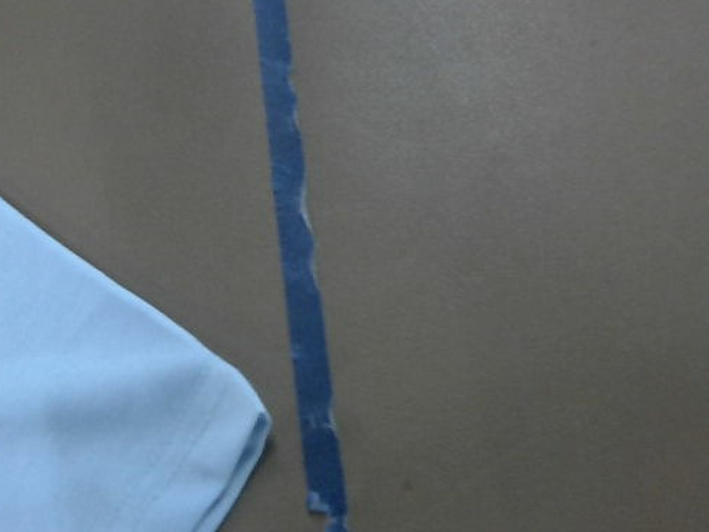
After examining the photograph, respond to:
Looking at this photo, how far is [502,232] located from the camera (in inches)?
7.08

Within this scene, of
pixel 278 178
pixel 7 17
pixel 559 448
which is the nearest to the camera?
pixel 559 448

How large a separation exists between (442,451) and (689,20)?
13.5cm

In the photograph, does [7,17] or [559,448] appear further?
[7,17]

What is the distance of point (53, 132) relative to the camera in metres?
0.203

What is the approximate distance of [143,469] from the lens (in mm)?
178

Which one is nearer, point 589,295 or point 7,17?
point 589,295

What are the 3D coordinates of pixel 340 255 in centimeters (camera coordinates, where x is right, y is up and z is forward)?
(-0.4, 0.3, 18.4)

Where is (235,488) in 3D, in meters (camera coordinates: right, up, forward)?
(-0.032, -0.059, 0.175)

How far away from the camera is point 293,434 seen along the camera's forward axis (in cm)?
17.6

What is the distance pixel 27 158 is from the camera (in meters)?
0.202

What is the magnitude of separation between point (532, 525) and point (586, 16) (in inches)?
5.44

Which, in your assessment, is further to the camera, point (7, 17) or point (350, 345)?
point (7, 17)

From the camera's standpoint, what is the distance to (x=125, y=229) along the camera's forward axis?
0.635ft

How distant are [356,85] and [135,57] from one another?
72mm

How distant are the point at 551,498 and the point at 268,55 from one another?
0.146 metres

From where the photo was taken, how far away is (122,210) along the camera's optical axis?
195 millimetres

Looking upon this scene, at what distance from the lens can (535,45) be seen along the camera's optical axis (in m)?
0.189

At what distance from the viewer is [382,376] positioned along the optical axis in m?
0.176

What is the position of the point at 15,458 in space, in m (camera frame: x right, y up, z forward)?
(-0.096, -0.054, 0.184)

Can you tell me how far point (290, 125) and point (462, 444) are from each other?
0.331 feet

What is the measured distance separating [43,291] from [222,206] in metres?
0.059

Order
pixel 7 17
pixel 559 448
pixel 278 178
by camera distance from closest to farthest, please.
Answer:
pixel 559 448 < pixel 278 178 < pixel 7 17
